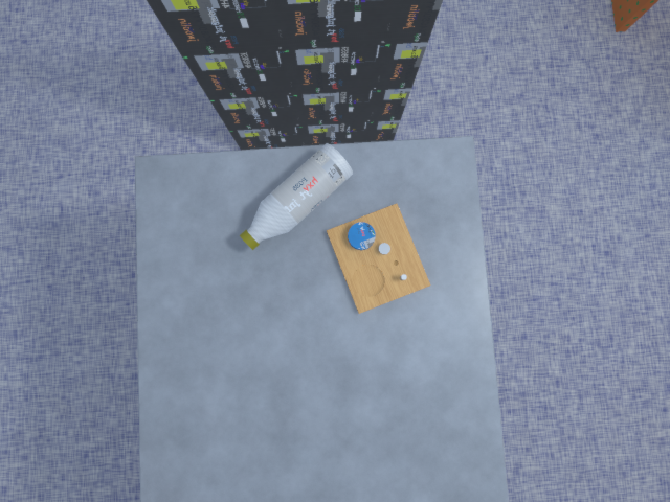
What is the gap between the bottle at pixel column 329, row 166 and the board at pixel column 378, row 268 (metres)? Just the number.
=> 0.037
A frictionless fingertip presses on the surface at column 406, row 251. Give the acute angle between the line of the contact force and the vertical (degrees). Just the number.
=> 0
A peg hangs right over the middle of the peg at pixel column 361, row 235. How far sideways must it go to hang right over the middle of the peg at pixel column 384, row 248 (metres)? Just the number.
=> 0.040
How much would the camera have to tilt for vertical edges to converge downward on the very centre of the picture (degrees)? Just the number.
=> 6
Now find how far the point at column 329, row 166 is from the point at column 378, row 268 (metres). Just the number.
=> 0.170
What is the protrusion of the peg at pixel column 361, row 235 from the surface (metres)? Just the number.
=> 0.014
